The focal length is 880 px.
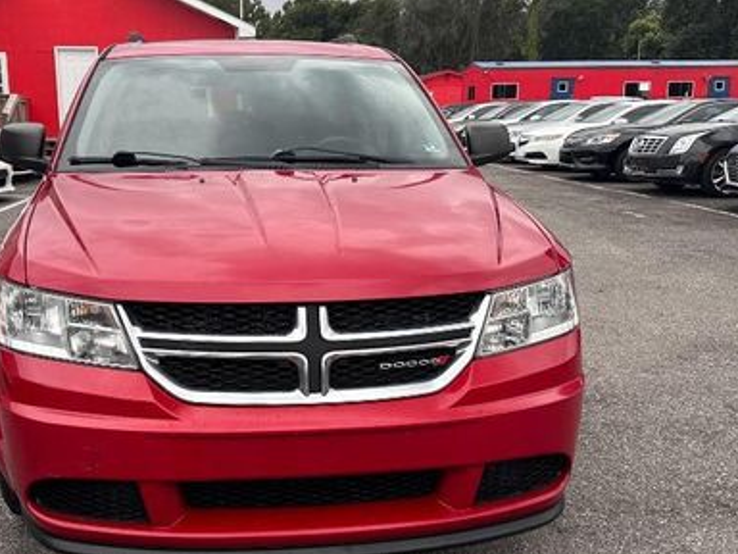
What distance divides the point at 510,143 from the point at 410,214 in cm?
161

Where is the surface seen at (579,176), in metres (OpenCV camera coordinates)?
(4.43, -2.13, 19.13)

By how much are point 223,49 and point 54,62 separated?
64.8 ft

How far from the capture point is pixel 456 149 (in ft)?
11.8

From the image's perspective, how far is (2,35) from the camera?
21.6 m

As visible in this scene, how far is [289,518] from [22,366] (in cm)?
79

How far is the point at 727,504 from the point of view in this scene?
3.27 metres

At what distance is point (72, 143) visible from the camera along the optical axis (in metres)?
3.35

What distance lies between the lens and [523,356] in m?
2.39

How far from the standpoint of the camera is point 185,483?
212 centimetres

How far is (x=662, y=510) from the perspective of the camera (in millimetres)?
3207

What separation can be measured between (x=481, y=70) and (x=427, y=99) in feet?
121

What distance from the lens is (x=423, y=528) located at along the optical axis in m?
2.25

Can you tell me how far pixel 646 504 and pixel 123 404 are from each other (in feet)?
6.67

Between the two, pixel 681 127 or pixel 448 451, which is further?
pixel 681 127

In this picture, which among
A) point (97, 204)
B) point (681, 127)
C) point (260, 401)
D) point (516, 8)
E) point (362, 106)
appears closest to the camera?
point (260, 401)

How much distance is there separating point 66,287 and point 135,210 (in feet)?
1.55

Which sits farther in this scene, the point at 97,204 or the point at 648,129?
the point at 648,129

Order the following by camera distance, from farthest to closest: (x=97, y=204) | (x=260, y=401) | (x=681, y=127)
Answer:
(x=681, y=127), (x=97, y=204), (x=260, y=401)

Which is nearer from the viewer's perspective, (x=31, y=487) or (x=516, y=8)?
(x=31, y=487)

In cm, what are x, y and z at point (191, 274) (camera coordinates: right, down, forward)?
(-45, -1, 219)

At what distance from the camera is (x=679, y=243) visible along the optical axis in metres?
9.46

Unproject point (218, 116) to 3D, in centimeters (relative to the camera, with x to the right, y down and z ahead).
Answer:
(-60, -64, 347)
